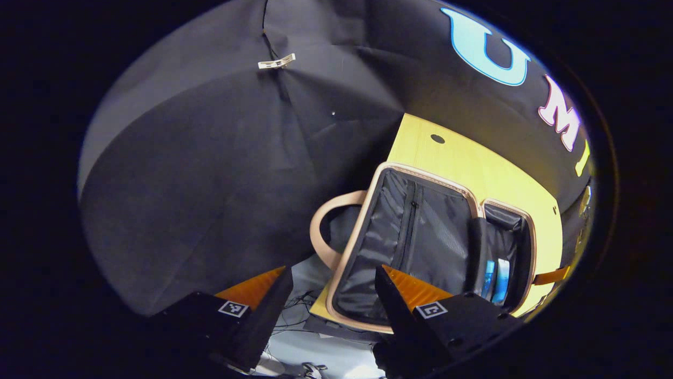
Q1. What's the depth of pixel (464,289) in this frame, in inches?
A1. approx. 7.1 inches

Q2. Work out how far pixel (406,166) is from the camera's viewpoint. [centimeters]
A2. approx. 32.3 centimeters

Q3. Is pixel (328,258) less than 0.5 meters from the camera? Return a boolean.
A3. true

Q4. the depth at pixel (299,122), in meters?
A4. approx. 0.465 meters

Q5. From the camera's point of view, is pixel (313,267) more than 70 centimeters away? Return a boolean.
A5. true

